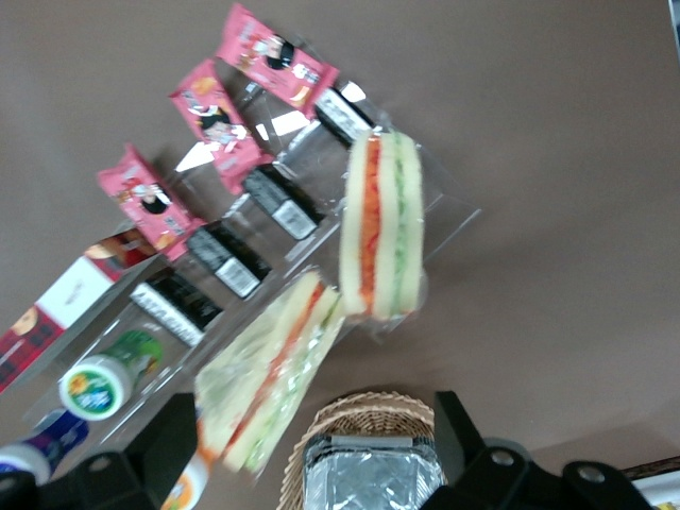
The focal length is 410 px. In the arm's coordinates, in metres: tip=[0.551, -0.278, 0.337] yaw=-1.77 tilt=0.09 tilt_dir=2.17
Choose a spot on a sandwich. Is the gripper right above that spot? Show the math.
Sandwich: at (380, 228)
Where the gripper would land: (338, 317)
Offset right in the image ≈ 0.026 m
Offset up in the image ≈ 0.047 m
Image right, in the arm's axes = (cos(yaw), sin(yaw)) = (cos(-1.77), sin(-1.77)) = (-0.198, -0.980)
Image up, in the arm's axes = (-sin(yaw), cos(yaw)) = (0.980, -0.198)
Move = offset right · image right + offset up · image up = 0.026 · (-0.198, -0.980) + 0.047 · (0.980, -0.198) = (0.041, -0.035) m
New position = tip + move = (0.551, -0.278) + (0.041, -0.035) = (0.592, -0.313) m
Distance to move = √(0.041² + (-0.035)²) = 0.054 m
Lined up (within 0.02 m)? 0.054 ≥ 0.02, so no
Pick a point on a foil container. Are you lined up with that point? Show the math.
Foil container: at (367, 469)
Where the gripper would land: (338, 317)
Offset right in the image ≈ 0.013 m
Offset up in the image ≈ -0.266 m
Image right, in the arm's axes = (cos(yaw), sin(yaw)) = (cos(-1.77), sin(-1.77)) = (-0.198, -0.980)
Image up, in the arm's axes = (-sin(yaw), cos(yaw)) = (0.980, -0.198)
Move = offset right · image right + offset up · image up = 0.013 · (-0.198, -0.980) + (-0.266) · (0.980, -0.198) = (-0.263, 0.040) m
New position = tip + move = (0.551, -0.278) + (-0.263, 0.040) = (0.288, -0.238) m
Distance to move = √((-0.263)² + 0.040²) = 0.266 m
Lined up (within 0.02 m)? 0.266 ≥ 0.02, so no
